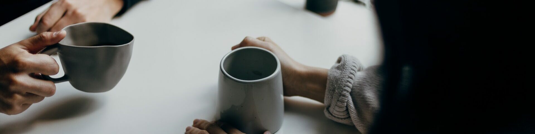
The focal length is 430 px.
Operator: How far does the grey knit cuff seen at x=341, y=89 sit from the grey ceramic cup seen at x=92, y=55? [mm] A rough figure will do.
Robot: 316
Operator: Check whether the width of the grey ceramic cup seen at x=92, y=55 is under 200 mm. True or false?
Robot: true
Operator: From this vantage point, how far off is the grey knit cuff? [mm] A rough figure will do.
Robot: 562
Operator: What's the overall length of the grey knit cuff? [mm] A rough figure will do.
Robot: 90
